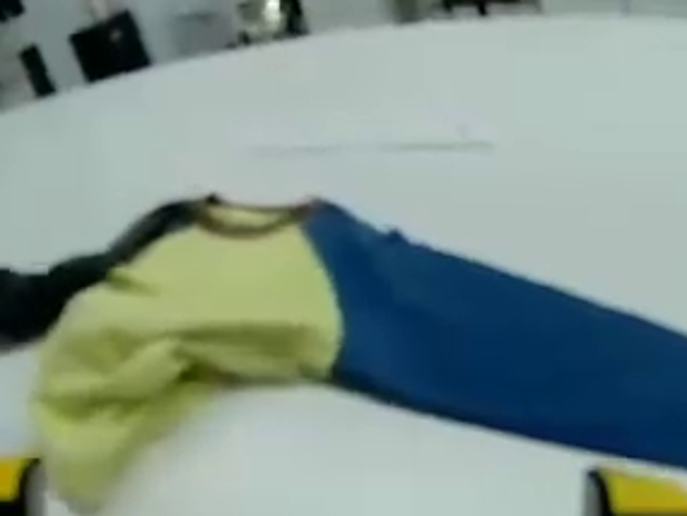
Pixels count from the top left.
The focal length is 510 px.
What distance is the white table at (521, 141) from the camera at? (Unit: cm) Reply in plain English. Estimated at 52.1cm.
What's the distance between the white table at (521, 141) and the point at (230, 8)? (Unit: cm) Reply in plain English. They're about 281.5cm apart.
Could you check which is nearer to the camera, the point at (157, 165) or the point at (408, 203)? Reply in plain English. Should be the point at (408, 203).
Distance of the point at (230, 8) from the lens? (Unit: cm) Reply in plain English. About 279.3cm.
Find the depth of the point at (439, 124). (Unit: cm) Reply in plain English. Depth: 59.2cm.
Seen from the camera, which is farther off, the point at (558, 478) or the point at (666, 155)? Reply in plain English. Farther: the point at (666, 155)
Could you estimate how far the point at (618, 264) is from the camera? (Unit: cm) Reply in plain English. About 34.6cm.
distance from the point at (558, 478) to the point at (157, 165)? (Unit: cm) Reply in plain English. That's roughly 64.0cm.
